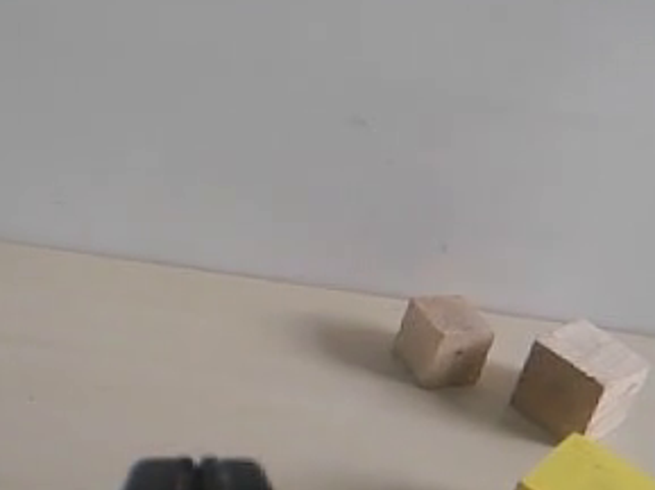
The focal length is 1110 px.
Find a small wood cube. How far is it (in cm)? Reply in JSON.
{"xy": [579, 384], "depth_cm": 64.0}
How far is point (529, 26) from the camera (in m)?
0.653
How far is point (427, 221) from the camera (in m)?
0.726
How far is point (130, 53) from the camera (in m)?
0.659
